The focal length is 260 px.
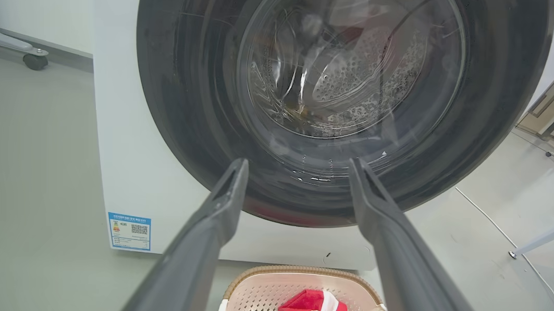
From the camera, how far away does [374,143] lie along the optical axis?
0.424 m

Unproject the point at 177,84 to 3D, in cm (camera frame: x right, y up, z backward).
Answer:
(-11.9, 8.5, -31.3)

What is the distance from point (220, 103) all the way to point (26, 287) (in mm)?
460

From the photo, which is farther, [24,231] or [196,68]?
[24,231]

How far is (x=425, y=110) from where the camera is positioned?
1.232 ft

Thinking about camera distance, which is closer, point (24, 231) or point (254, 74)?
point (254, 74)

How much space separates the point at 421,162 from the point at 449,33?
7.64 inches

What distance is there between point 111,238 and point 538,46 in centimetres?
76.6

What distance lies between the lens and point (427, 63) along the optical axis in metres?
0.337

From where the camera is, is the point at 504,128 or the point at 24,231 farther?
the point at 24,231

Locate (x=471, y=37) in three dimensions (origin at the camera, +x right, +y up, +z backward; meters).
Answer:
(0.234, 0.143, -0.282)

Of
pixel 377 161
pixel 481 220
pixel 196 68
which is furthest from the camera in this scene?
pixel 481 220

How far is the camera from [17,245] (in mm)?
465

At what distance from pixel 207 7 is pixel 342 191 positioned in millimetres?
322

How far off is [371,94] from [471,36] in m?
0.145

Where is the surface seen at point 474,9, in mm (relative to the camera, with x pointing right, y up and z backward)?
(217, 162, -257)

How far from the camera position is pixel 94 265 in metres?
0.490

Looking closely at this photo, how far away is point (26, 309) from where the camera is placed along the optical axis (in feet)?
1.319

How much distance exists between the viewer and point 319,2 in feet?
0.957

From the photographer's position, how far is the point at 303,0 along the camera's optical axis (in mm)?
286

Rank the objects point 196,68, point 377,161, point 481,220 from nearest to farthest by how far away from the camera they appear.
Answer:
1. point 196,68
2. point 377,161
3. point 481,220

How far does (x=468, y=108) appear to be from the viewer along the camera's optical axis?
33.6cm

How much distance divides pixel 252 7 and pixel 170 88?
0.442 feet
